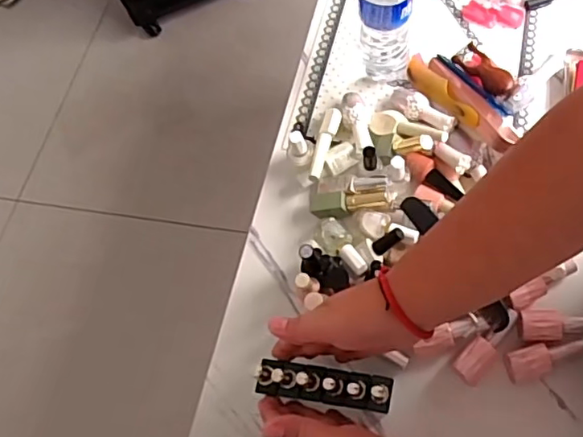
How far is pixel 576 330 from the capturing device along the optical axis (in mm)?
559

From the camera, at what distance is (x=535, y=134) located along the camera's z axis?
37.0cm

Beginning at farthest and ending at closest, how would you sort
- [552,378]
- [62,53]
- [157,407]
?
[62,53] → [157,407] → [552,378]

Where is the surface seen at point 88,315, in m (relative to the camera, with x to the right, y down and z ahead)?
(-0.420, 0.196, 1.382)

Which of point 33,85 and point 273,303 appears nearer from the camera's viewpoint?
point 273,303

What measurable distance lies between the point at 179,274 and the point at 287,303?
0.830 metres

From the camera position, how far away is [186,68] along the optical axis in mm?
1671

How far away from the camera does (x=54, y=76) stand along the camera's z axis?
5.489ft

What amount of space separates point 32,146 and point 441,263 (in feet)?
4.673

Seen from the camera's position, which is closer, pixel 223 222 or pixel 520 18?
pixel 520 18

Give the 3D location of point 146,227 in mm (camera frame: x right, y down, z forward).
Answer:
(-335, 11, 1487)

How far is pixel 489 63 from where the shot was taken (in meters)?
0.658

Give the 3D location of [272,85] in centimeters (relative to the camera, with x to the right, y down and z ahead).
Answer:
(-5.3, -39.0, 166.6)

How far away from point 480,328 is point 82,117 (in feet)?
4.503

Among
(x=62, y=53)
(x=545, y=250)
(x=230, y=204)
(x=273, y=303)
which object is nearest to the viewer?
(x=545, y=250)

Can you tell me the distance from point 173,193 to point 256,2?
0.611 meters

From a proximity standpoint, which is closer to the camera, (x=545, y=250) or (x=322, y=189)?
(x=545, y=250)

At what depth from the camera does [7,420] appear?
1345 millimetres

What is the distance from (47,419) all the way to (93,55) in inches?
36.75

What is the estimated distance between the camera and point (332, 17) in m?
0.751

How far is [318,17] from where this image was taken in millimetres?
756

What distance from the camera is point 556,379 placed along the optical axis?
1.835 ft

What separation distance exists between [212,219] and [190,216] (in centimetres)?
5.6
